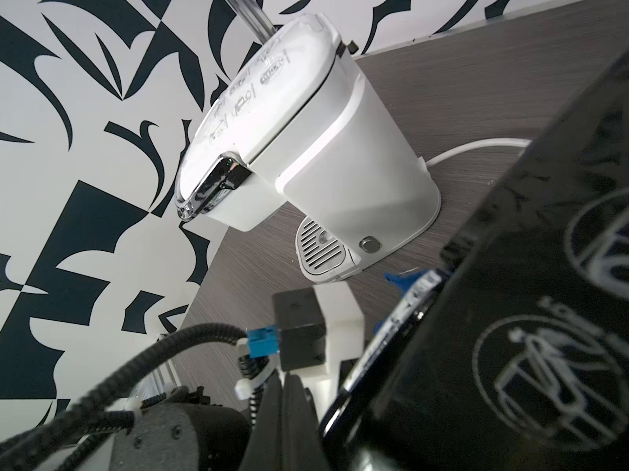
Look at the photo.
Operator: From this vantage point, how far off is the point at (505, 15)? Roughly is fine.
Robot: Roughly 37 cm.
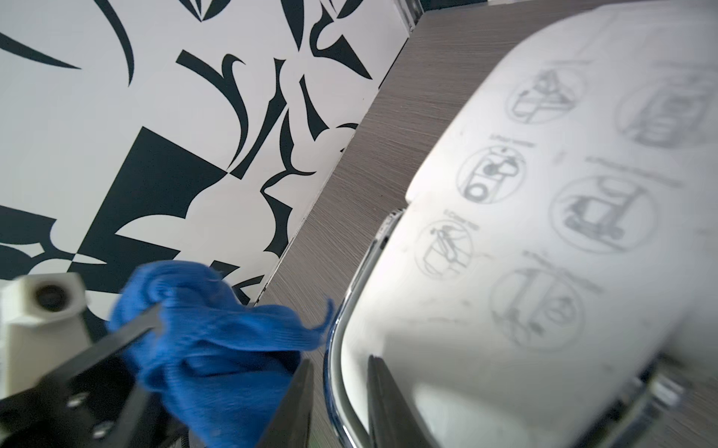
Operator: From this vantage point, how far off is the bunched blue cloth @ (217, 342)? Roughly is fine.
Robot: Roughly 14 cm.
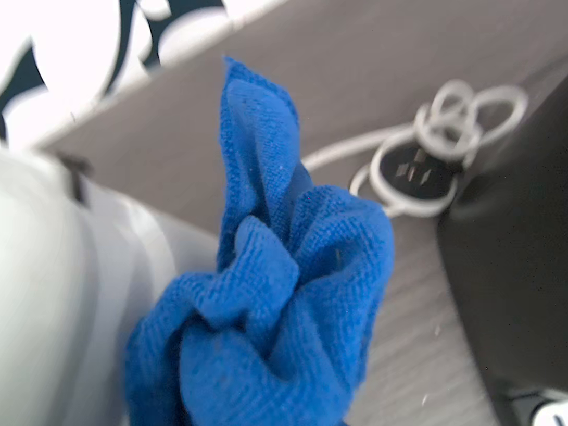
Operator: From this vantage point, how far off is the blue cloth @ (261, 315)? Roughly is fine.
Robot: Roughly 8 cm.
